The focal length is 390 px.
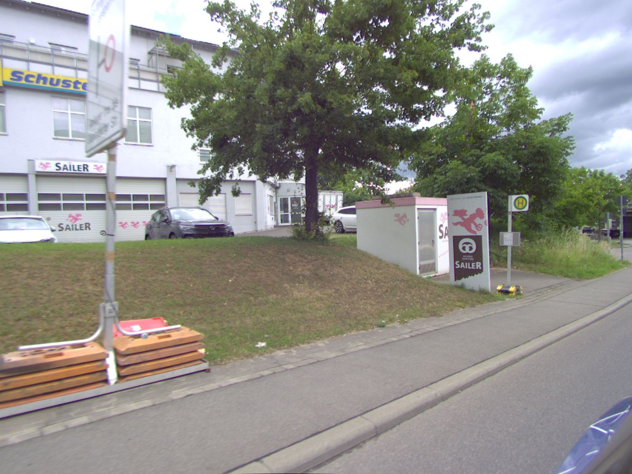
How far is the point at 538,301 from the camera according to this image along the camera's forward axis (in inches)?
370

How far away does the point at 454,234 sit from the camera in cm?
1052

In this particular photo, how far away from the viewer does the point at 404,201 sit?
13489mm

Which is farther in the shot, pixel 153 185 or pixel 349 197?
pixel 349 197

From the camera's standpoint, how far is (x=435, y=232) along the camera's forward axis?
14045 millimetres

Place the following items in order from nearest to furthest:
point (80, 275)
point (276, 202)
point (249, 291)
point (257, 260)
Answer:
point (80, 275), point (249, 291), point (257, 260), point (276, 202)

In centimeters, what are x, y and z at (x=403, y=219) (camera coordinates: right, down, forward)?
(296, -57, 1355)

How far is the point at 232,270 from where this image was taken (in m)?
7.15

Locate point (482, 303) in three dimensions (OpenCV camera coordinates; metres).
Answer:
(3.61, 1.39, 8.84)

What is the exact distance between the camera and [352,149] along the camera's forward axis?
836 centimetres

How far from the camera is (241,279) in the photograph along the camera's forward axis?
22.8 ft

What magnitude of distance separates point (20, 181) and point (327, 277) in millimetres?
18723

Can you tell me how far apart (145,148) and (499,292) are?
19660mm

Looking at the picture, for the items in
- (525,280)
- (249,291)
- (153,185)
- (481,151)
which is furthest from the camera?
(153,185)

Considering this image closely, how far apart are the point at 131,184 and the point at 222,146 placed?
13554 mm

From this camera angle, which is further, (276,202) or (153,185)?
(276,202)

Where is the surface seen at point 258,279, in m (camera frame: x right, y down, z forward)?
(-1.07, 0.74, 7.16)

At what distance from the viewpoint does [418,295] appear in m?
8.44

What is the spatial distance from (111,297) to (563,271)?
15.5 meters

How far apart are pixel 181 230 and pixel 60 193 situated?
42.5 ft

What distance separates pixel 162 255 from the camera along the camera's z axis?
6.89m

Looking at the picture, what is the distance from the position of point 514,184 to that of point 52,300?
2071 centimetres

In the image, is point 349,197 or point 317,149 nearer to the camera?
point 317,149
